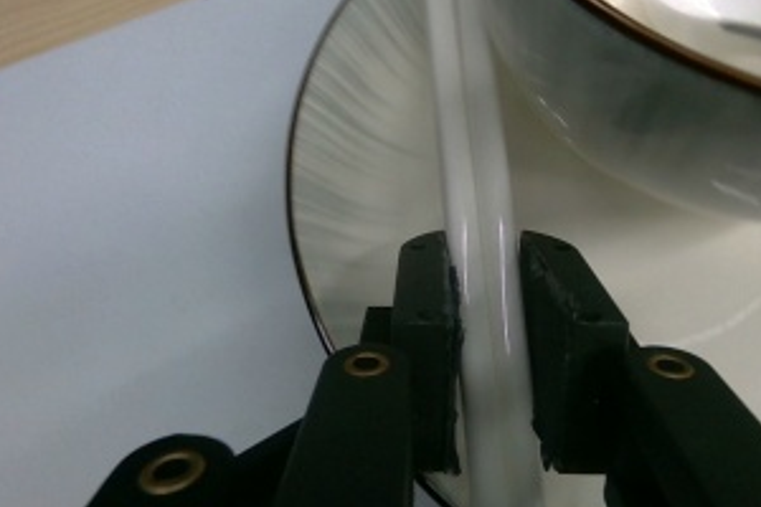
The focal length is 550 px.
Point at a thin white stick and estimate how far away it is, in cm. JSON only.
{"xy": [483, 237], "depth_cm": 9.4}
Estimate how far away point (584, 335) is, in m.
0.071
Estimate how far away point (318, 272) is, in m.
0.106
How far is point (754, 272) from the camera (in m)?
0.126
